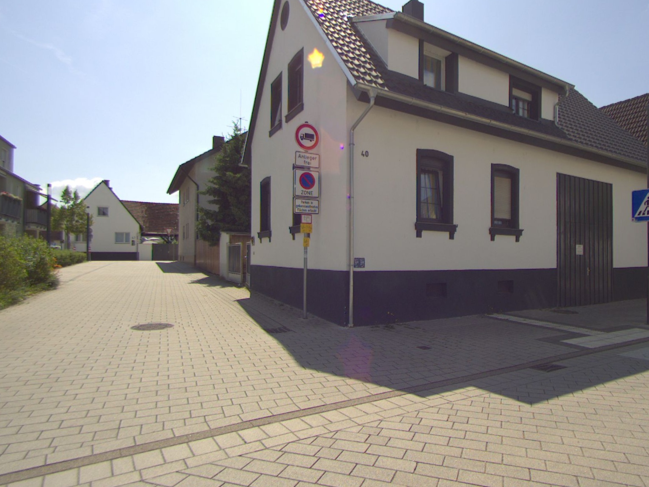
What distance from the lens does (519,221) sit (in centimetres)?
1140

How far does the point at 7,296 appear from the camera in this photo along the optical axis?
11.1 metres

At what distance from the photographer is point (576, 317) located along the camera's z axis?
9.92 metres

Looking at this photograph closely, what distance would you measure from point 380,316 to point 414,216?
7.59 ft

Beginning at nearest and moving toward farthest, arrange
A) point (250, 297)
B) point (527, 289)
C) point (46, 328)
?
point (46, 328)
point (527, 289)
point (250, 297)

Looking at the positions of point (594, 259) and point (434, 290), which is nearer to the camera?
point (434, 290)

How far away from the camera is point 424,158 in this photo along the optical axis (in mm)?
9770

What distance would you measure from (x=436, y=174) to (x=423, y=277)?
8.46 feet

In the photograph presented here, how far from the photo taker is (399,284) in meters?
9.16

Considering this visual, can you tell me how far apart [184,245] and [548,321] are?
31.4 metres

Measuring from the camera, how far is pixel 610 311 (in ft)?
35.9

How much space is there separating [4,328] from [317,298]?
590cm

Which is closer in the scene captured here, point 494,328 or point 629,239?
point 494,328

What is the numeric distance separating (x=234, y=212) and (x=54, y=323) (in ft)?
37.3

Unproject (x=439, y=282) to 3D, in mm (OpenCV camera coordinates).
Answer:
(2802, 908, 9908)

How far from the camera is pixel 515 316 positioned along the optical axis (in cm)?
996

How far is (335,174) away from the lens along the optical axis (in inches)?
346

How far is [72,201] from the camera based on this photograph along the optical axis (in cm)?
3780

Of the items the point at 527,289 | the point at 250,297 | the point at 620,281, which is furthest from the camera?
the point at 620,281

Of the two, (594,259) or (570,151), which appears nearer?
(570,151)

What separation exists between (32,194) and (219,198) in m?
21.4

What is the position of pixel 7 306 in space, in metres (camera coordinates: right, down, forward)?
(-7.59, 1.47, 10.60)

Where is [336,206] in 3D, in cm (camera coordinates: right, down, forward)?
(26, -74, 878)
